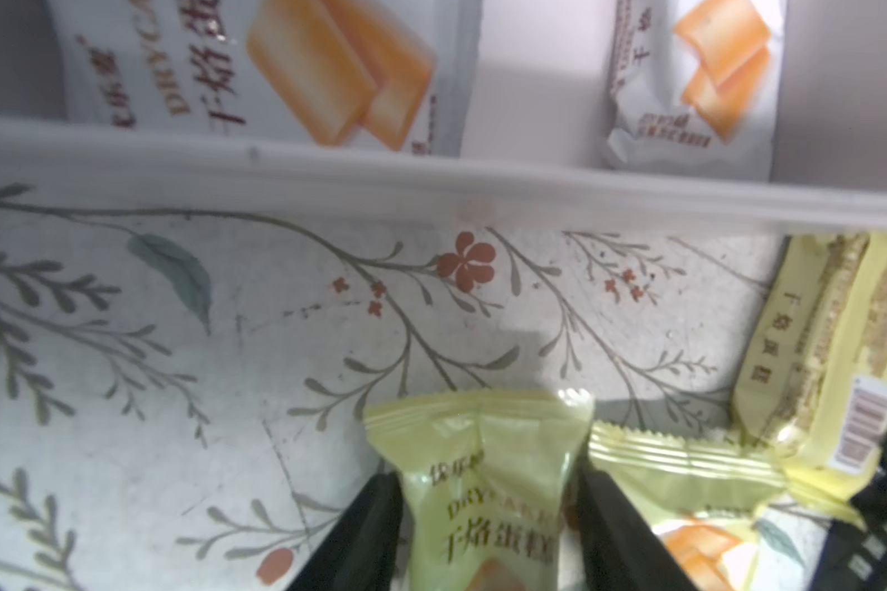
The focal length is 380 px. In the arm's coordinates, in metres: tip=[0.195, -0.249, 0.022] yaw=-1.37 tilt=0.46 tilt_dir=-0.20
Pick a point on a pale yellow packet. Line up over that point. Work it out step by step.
Pale yellow packet: at (482, 529)
Spot straight below the gripper: (483, 491)
Error right in the picture ≈ -0.002 m
Error up in the picture ≈ -0.003 m
Picture right, in the arm's axes = (cos(yaw), sin(yaw)) = (cos(-1.37), sin(-1.37)) = (0.199, -0.980)
Picture up, in the arm's axes = (-sin(yaw), cos(yaw)) = (0.980, 0.199)
Move = error right · picture right + error up · picture up = -0.002 · (0.199, -0.980) + (-0.003) · (0.980, 0.199) = (-0.003, 0.001) m
Target = tip + move = (0.195, -0.249) + (-0.003, 0.001) = (0.192, -0.248) m
Length of the move = √((-0.003)² + 0.001²) = 0.003 m
Lined up before the move (within 0.02 m)? 0.003 < 0.02, so yes
